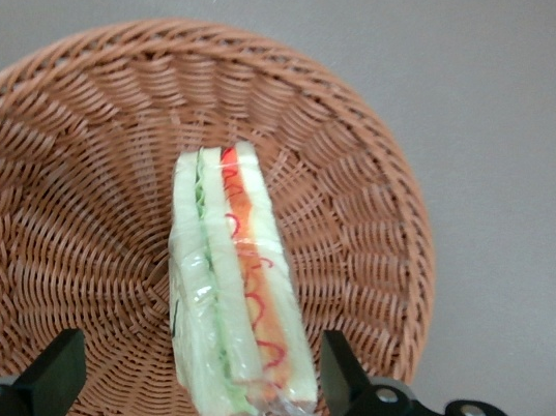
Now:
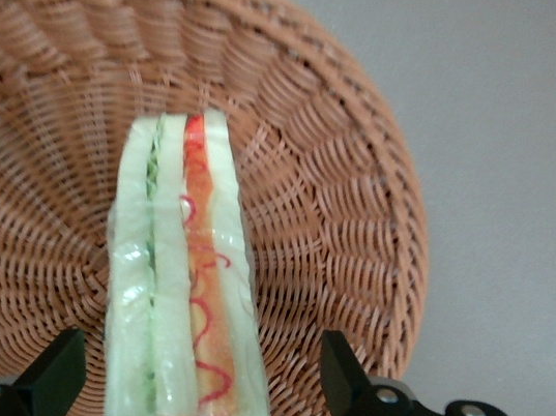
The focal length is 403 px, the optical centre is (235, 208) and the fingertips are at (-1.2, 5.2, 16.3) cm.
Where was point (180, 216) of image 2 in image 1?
[228, 230]
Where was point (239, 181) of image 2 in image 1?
[270, 198]
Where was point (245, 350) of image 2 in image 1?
[293, 329]
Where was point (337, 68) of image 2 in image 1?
[342, 101]
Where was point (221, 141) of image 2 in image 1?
[252, 167]
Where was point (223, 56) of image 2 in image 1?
[248, 98]
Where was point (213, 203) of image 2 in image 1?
[253, 217]
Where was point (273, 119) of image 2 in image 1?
[292, 144]
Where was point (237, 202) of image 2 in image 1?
[272, 215]
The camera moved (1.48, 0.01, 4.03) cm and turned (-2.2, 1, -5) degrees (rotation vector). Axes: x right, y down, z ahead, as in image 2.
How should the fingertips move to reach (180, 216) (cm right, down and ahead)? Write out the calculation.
Same point in image 1: (228, 230)
Lens distortion: small
With the camera's turn undone = (228, 230) rotated by (2.2, -1, 5) degrees = (220, 214)
Disparity in x = 220 − 180 = 40 px
Pixels from centre = 220 − 235 = -15 px
Depth = (focal length × move right − pixels from centre × move ahead) / disparity = (403 × 1.48 − (-15) × 4.03) / 40 = (596.44 − (-60.45)) / 40 = 656.89 / 40 = 16.4 cm
Right of the camera = (x − centre x) × depth / focal length = (180 − 235) × 16.4 / 403 = -2.2 cm
Down from the camera = (y − centre y) × depth / focal length = (216 − 208) × 16.4 / 403 = 0.3 cm
Offset = (right, down, depth) − fingertips = (-2.2, 0.3, 16.4) − (-1.2, 5.2, 16.3) = (-1.0, -4.9, 0.1) cm
Would the fingertips close on that exact spot? no
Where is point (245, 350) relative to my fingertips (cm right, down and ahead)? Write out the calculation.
Same point in image 1: (293, 329)
Lens distortion: small
With the camera's turn undone = (293, 329) rotated by (2.2, -1, 5) degrees = (275, 316)
Disparity in y = 316 − 350 = -34 px
Pixels from centre = 316 − 208 = 108 px
Depth = (focal length × move down − pixels from centre × move ahead) / disparity = (403 × 0.01 − 108 × 4.03) / (-34) = (4.03 − 435.24) / (-34) = -431.21 / (-34) = 12.7 cm
Right of the camera = (x − centre x) × depth / focal length = (245 − 235) × 12.7 / 403 = 0.3 cm
Down from the camera = (y − centre y) × depth / focal length = (350 − 208) × 12.7 / 403 = 4.5 cm
Offset = (right, down, depth) − fingertips = (0.3, 4.5, 12.7) − (-1.2, 5.2, 16.3) = (1.5, -0.7, -3.6) cm
Would the fingertips close on that exact spot? maybe
